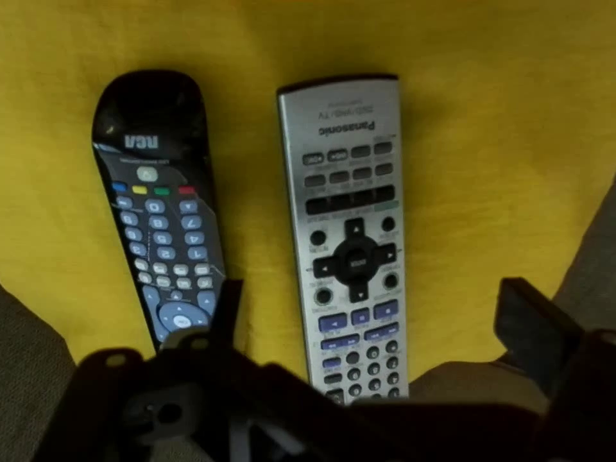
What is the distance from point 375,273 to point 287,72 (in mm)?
98

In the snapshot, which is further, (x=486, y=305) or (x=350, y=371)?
(x=486, y=305)

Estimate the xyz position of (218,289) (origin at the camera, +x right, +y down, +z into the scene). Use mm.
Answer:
(-43, 28, 225)

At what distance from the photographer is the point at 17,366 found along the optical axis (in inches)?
15.42

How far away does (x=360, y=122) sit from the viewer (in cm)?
19.4

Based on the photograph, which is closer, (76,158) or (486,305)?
(76,158)

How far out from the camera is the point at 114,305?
27.0 cm

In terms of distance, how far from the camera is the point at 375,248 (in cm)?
21.6

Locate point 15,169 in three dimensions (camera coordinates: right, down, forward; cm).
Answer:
(-14.3, -3.0, 22.4)

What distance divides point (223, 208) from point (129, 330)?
0.123 meters

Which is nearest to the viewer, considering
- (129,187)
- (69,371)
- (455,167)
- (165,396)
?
(165,396)

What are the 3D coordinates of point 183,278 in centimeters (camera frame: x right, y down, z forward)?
(-5.9, 2.3, 22.1)

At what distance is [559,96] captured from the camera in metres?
0.223

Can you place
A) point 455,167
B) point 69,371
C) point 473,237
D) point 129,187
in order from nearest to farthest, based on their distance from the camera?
1. point 129,187
2. point 455,167
3. point 473,237
4. point 69,371

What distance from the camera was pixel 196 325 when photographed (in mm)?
239

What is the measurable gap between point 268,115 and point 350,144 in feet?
0.121

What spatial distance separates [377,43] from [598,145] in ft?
0.439

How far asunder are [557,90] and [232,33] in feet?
0.490

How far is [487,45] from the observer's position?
20.3 centimetres

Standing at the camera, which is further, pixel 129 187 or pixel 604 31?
pixel 604 31

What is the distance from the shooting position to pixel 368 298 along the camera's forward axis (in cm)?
22.5

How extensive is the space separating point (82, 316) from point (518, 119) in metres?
0.269

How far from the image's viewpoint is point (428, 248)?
239mm
